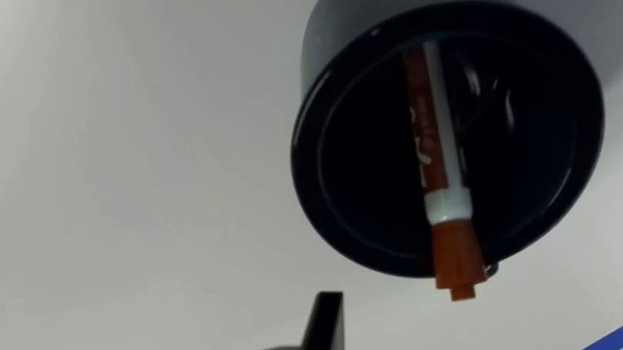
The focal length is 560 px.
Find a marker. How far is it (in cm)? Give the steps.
Location: (459, 261)
Edges: (420, 175), (465, 167)
Size in pixels = √((465 − 420)² + (175 − 167)²) = 46 px
True size ≈ 1.7 cm
Distance = focal length × true size ÷ size in pixels = 560 × 1.7 ÷ 46 = 20.7 cm
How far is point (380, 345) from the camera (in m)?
0.380
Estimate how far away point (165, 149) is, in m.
0.270
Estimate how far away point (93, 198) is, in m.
0.281
